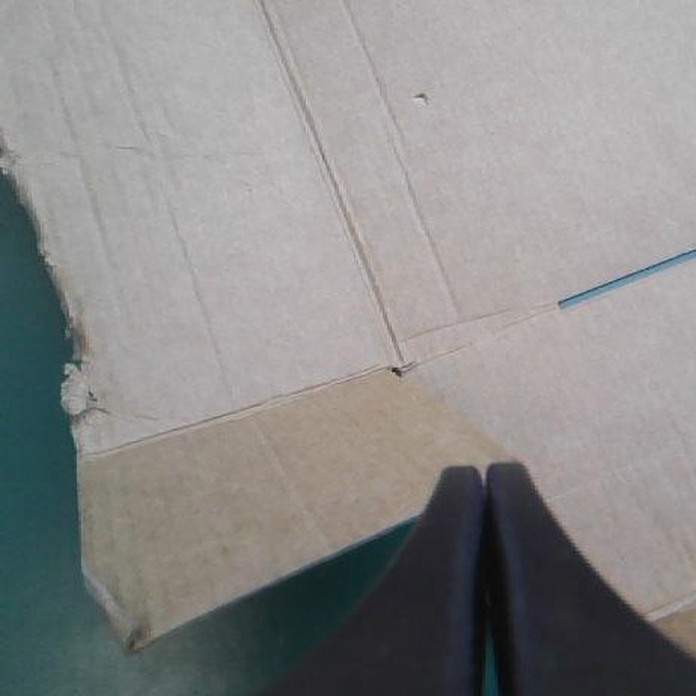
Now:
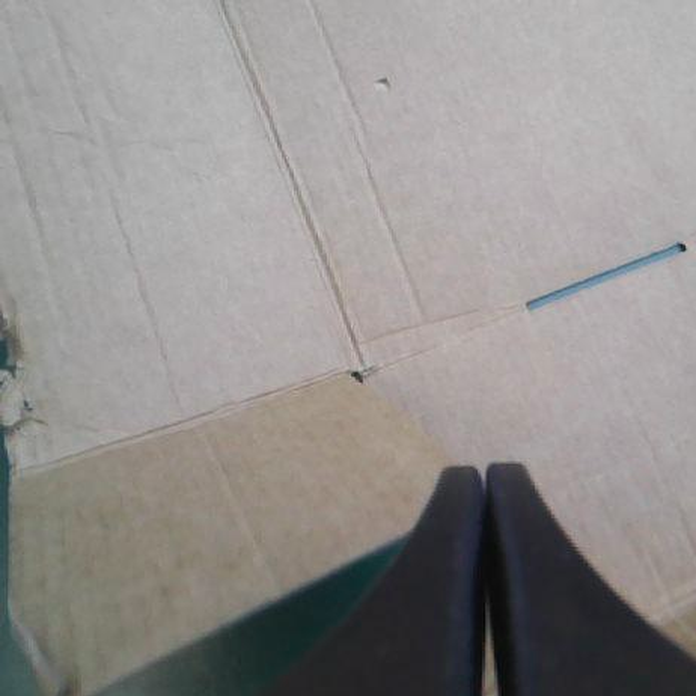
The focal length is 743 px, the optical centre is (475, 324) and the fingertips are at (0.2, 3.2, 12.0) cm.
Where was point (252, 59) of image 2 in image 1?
[298, 78]
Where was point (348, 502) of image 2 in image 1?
[392, 476]
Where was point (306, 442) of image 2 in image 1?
[351, 427]
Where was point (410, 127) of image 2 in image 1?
[446, 138]
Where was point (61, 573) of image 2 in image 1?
[128, 538]
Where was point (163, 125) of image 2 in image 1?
[216, 140]
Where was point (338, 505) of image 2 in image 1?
[383, 478]
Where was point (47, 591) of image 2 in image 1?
[116, 552]
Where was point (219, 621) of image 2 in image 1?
[276, 574]
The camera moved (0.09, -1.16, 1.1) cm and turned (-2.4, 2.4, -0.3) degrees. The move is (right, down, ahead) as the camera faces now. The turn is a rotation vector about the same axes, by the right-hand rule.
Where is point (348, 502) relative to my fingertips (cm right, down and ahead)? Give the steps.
In image 1: (392, 476)
Lens distortion: small
With the camera's turn undone = (392, 476) rotated by (2.4, -2.4, 0.3) degrees = (360, 444)
Shift in y = 444 − 502 = -58 px
Pixels from centre = 444 − 324 = 120 px
Depth = (focal length × move down − pixels from centre × move ahead) ÷ shift = (743 × (-1.16) − 120 × 1.1) ÷ (-58) = (-861.88 − 132) ÷ (-58) = -993.88 ÷ (-58) = 17.1 cm
Right of the camera = (x − centre x) × depth ÷ focal length = (348 − 475) × 17.1 ÷ 743 = -2.9 cm
Down from the camera = (y − centre y) × depth ÷ focal length = (502 − 324) × 17.1 ÷ 743 = 4.1 cm
From the fingertips = (right, down, depth) − fingertips = (-2.9, 4.1, 17.1) − (0.2, 3.2, 12.0) = (-3.1, 0.9, 5.1) cm
Would closing now pinch that exact spot? no
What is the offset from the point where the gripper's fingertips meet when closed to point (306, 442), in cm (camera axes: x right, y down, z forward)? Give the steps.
In image 1: (351, 427)
Lens distortion: small
With the camera's turn undone = (351, 427) rotated by (2.4, -2.4, 0.3) degrees = (319, 395)
Shift in y = 395 − 442 = -47 px
Pixels from centre = 395 − 324 = 71 px
Depth = (focal length × move down − pixels from centre × move ahead) ÷ shift = (743 × (-1.16) − 71 × 1.1) ÷ (-47) = (-861.88 − 78.1) ÷ (-47) = -939.98 ÷ (-47) = 20.0 cm
Right of the camera = (x − centre x) × depth ÷ focal length = (306 − 475) × 20.0 ÷ 743 = -4.5 cm
Down from the camera = (y − centre y) × depth ÷ focal length = (442 − 324) × 20.0 ÷ 743 = 3.2 cm
From the fingertips = (right, down, depth) − fingertips = (-4.5, 3.2, 20.0) − (0.2, 3.2, 12.0) = (-4.7, 0.0, 8.0) cm
Would closing now pinch that exact spot? no
